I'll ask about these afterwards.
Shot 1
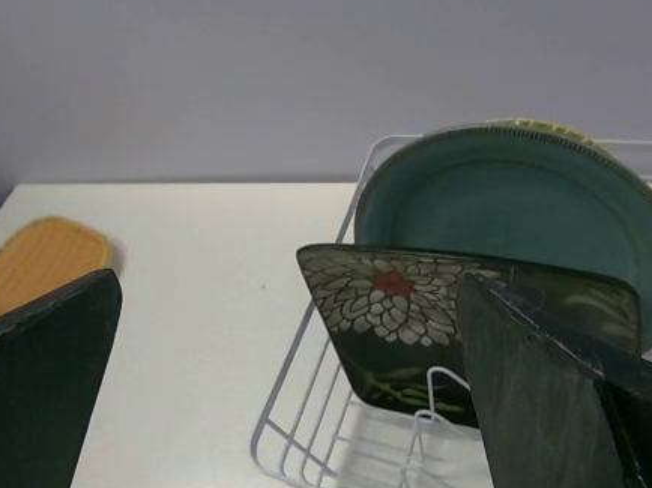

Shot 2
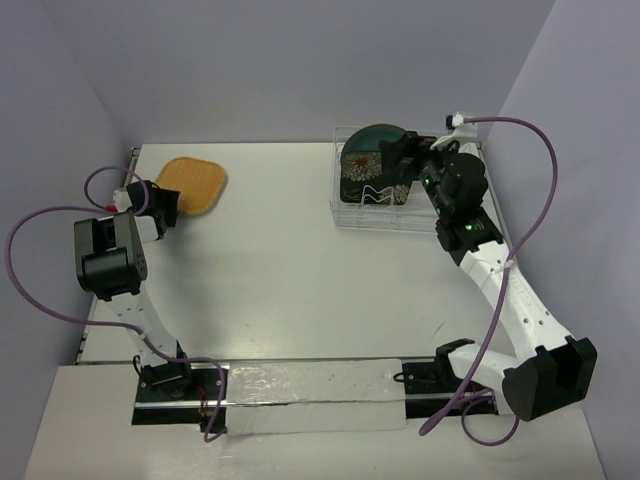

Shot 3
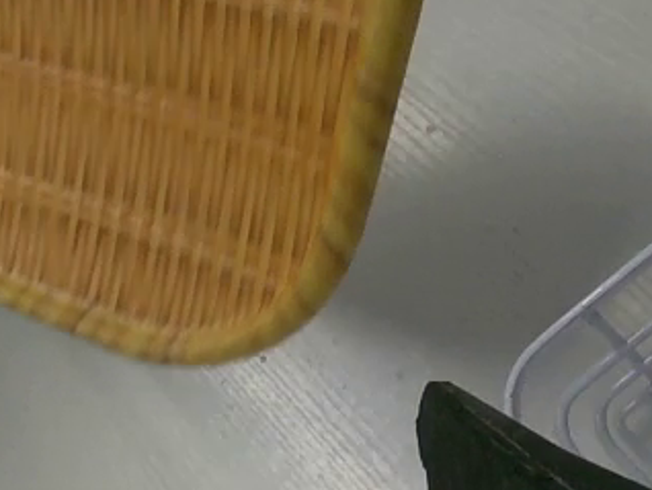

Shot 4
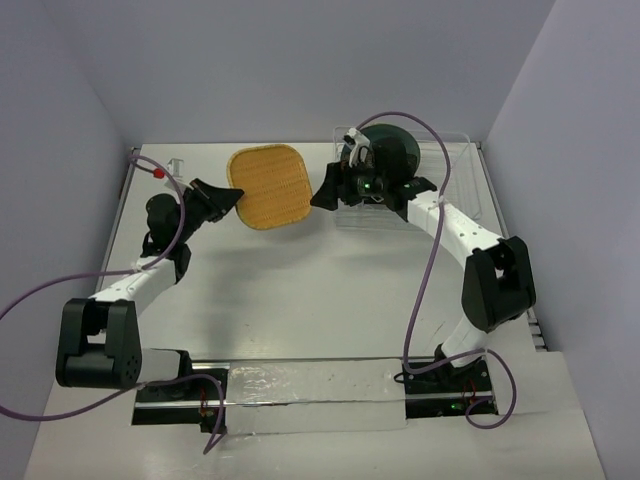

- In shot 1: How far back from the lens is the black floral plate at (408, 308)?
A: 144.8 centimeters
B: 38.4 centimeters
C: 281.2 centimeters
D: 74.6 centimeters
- B: 38.4 centimeters
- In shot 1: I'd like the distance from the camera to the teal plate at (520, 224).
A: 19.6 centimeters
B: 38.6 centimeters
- B: 38.6 centimeters
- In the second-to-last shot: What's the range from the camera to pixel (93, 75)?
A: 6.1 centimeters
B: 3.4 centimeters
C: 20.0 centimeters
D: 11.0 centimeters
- C: 20.0 centimeters
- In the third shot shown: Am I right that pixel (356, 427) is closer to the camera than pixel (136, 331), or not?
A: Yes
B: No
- B: No
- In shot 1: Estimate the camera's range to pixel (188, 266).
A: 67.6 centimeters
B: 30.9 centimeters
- A: 67.6 centimeters
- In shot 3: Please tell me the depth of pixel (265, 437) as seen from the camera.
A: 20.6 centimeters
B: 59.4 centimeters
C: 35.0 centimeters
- C: 35.0 centimeters
